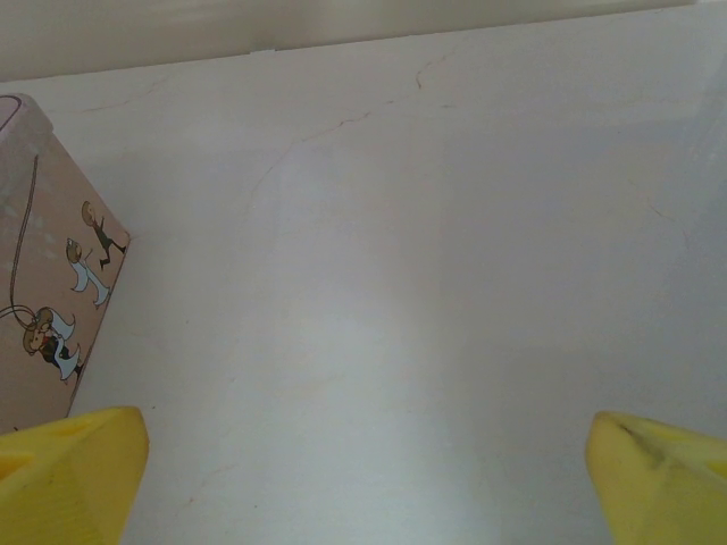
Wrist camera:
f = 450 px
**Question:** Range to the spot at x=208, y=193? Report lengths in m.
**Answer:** 0.272 metres

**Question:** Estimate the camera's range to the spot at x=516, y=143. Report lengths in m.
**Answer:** 0.266 metres

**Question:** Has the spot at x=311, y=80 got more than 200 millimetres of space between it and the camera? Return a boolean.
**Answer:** True

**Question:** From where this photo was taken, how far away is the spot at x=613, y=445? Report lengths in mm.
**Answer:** 89 millimetres

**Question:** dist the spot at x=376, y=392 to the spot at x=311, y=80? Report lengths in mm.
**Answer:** 262 millimetres

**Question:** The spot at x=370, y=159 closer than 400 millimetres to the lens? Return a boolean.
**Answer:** True

